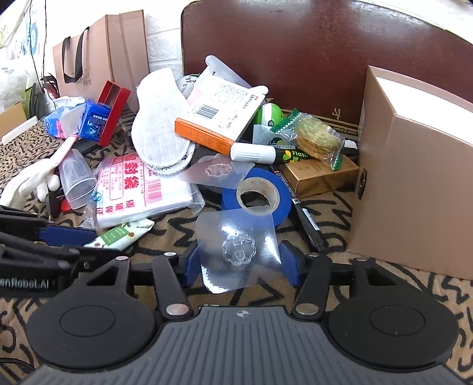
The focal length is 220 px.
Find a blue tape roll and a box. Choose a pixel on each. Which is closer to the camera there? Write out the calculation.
Blue tape roll: at (229, 195), depth ~ 17.7 cm
Box: at (311, 177), depth ~ 20.5 cm
Comparison: 17.7 < 20.5
Closer to the camera: blue tape roll
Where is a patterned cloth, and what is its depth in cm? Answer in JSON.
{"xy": [171, 233], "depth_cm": 17.7}
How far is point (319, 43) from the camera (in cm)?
28.8
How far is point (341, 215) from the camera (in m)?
0.196
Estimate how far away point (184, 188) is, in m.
0.198
